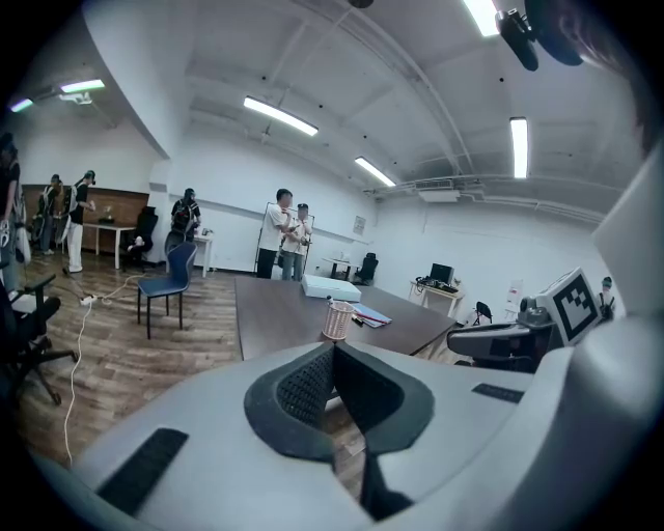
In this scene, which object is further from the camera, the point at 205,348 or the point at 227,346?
the point at 227,346

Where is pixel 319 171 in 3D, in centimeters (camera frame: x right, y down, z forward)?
(-37.6, -245.3, 373.7)

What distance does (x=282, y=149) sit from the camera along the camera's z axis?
3.113 m

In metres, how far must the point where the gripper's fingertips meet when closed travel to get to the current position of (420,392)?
0.066

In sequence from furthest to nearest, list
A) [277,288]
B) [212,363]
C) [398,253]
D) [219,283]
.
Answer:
1. [398,253]
2. [219,283]
3. [212,363]
4. [277,288]

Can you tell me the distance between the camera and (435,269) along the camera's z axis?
9.913 ft

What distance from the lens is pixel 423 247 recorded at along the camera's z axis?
12.549ft

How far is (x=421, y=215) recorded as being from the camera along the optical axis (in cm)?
394.5

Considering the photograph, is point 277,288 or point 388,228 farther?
point 388,228

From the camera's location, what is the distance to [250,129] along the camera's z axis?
7.827 ft

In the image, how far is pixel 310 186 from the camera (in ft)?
12.138

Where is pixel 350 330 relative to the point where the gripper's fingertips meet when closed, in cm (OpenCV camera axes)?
(5.3, 18.4, 43.1)

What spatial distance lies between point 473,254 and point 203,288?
5.325 meters

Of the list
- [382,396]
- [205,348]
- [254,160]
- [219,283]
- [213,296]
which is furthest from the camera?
[254,160]

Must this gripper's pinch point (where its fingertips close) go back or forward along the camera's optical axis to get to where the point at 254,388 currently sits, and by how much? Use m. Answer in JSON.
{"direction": "back", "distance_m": 0.057}

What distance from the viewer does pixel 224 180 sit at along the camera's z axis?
2.624 m

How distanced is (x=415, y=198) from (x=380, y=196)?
121.5 centimetres

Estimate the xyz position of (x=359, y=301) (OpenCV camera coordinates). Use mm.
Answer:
(156, 217, 914)

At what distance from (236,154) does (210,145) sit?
1.918 ft

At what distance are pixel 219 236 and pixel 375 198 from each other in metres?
4.691

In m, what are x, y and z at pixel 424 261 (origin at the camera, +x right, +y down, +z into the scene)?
(2.387, -0.083, 3.753)

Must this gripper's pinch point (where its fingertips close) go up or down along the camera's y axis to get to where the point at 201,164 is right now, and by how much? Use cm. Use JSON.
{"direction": "up", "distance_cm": 207.0}

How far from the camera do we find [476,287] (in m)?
2.714

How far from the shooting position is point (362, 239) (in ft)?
16.397

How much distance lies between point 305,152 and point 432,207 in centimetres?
356.6

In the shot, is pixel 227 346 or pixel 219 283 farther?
pixel 219 283

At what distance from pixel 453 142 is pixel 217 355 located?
441.3cm
